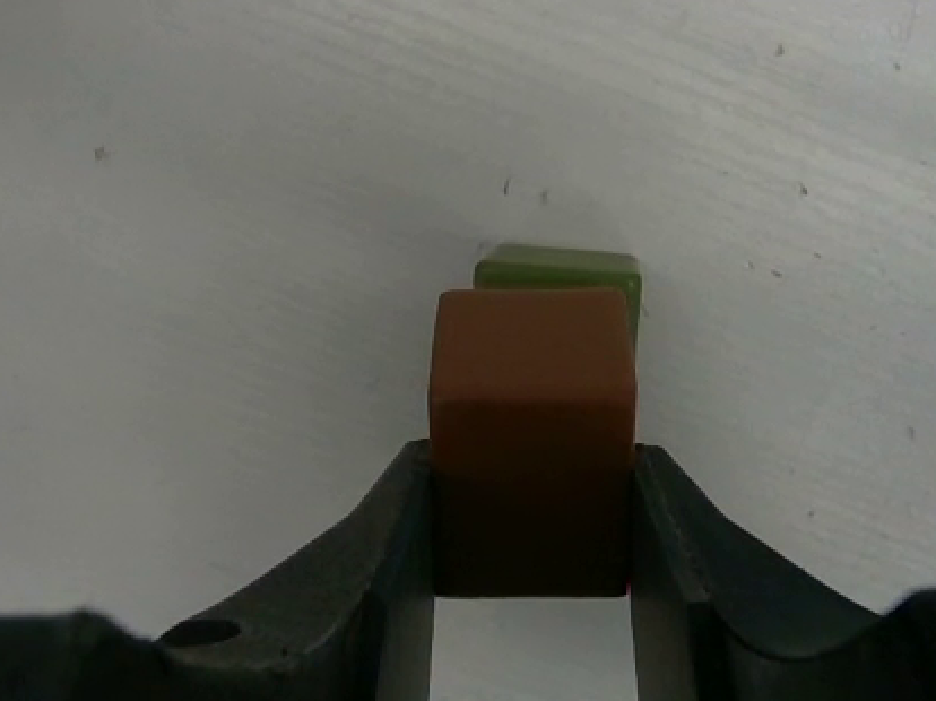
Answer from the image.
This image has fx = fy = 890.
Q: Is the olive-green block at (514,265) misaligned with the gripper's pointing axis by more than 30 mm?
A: no
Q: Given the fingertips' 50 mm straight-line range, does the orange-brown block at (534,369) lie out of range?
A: no
